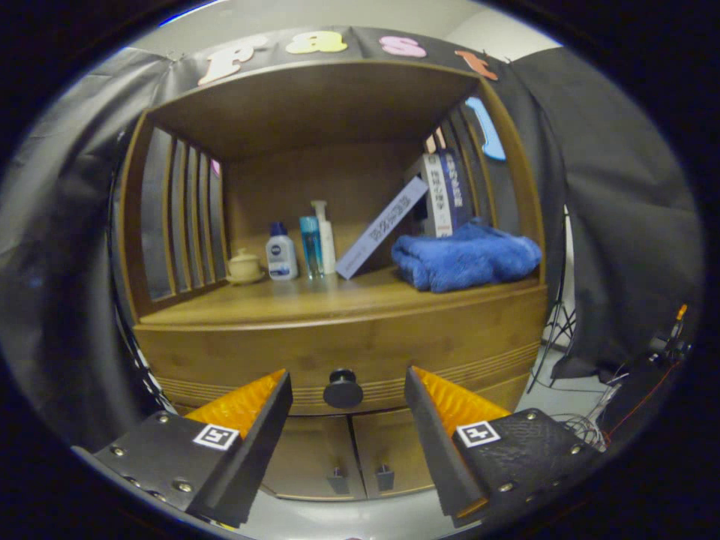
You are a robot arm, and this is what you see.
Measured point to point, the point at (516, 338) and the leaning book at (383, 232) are 28.4 cm apart.
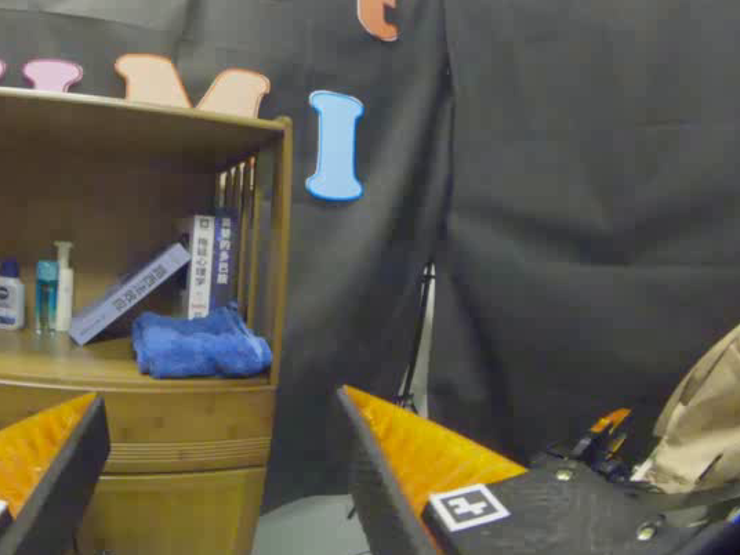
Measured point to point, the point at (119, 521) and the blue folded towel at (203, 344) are 33.0 cm apart.
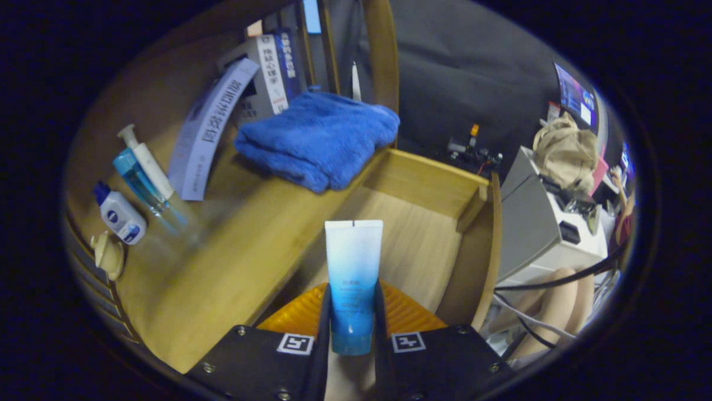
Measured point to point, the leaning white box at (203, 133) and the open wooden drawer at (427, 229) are 36.5 cm apart.
